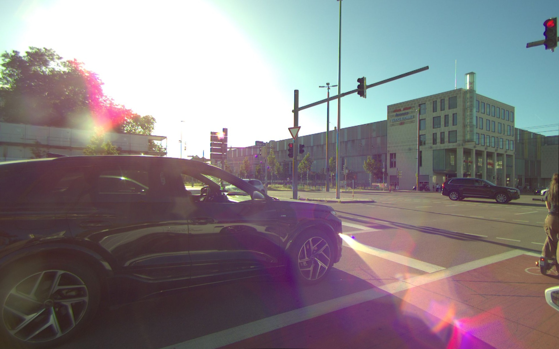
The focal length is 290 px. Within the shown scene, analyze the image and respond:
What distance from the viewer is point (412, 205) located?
50.4 ft

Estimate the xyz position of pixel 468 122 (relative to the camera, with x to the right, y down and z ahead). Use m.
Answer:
(38.62, -10.64, 59.16)

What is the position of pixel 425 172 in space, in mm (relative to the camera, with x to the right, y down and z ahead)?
(32963, -844, 65879)

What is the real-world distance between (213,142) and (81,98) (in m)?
29.8

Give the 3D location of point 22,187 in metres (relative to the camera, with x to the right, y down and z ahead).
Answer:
(-2.26, 0.09, 2.49)

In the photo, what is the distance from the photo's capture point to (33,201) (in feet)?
8.02

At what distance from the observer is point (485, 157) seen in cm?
7331

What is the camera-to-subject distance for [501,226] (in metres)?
8.87

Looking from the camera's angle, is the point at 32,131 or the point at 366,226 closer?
the point at 366,226

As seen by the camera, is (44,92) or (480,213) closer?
(480,213)

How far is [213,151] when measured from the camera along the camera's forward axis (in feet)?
108

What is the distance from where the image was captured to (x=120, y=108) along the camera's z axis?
64.2 meters

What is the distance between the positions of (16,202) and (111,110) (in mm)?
60043

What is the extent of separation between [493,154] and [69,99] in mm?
92944

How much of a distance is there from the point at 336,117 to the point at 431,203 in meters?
7.97

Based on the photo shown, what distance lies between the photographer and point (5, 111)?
4785cm

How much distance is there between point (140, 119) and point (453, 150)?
2781 inches

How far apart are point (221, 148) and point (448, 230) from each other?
27657 mm

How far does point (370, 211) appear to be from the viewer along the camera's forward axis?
39.7 feet

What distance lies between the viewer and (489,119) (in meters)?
67.3

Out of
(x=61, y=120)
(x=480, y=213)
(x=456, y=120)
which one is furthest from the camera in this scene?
(x=456, y=120)

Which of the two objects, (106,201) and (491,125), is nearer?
(106,201)

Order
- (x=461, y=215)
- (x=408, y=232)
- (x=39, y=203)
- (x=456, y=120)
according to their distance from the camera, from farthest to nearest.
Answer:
(x=456, y=120), (x=461, y=215), (x=408, y=232), (x=39, y=203)
